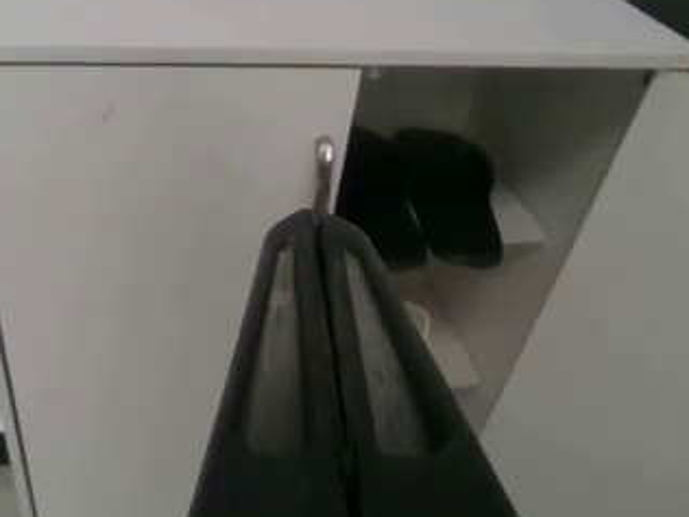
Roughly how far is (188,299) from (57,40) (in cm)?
23.6

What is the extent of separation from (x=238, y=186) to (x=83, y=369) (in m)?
0.221

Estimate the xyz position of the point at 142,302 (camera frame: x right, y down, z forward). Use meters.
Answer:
(-0.165, 0.035, 0.570)

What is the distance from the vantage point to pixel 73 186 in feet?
1.582

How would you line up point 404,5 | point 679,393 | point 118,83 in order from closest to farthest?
1. point 118,83
2. point 404,5
3. point 679,393

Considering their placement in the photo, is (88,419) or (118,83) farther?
(88,419)

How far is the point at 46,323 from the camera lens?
1.813ft

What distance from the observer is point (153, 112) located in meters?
0.467

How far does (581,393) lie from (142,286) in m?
0.480

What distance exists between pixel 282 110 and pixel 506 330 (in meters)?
0.457

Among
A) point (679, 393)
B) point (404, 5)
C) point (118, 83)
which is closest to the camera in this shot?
point (118, 83)

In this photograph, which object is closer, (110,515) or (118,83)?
(118,83)

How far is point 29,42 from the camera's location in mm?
420

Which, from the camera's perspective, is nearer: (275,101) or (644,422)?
(275,101)

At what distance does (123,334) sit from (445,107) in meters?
0.510

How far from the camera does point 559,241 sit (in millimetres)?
742

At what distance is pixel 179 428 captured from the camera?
27.24 inches

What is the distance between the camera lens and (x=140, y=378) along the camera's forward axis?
62.7cm

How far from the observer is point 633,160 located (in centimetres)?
63.7

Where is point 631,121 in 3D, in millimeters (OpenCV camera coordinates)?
(233, -113, 628)

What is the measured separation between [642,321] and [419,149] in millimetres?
283

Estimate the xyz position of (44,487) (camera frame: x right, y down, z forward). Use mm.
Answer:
(-302, 231, 690)

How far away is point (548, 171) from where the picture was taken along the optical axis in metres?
0.762
